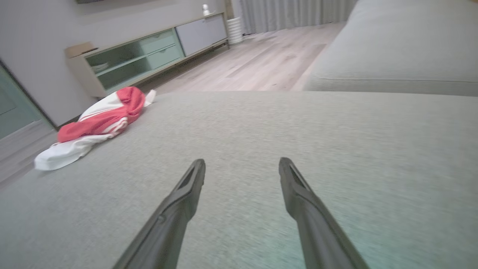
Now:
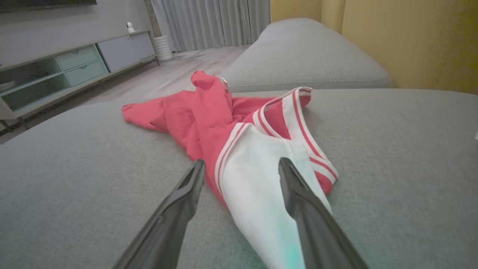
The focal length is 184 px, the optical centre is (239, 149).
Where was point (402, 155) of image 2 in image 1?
out of view
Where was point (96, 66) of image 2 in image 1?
[174, 50]
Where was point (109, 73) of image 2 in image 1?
[185, 57]
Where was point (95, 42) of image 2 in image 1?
[174, 26]
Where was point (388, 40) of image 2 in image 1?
out of view
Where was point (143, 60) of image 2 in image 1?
[215, 43]
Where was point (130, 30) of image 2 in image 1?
[205, 12]
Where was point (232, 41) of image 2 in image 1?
[308, 20]
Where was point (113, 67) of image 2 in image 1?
[188, 51]
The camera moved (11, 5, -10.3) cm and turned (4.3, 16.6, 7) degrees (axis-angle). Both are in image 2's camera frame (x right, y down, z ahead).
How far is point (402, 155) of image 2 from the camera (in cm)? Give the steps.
Same point in image 1: out of view, so can't triangulate
Depth: about 18.9 cm
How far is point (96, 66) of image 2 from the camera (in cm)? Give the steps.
Same point in image 1: (174, 50)
Lens distortion: small
With the camera's turn undone = (174, 50) rotated by (-4.3, -16.6, -7) degrees = (96, 65)
Disparity in y = 65 - 66 = -1 px, too small to triangulate
Depth: about 192.2 cm
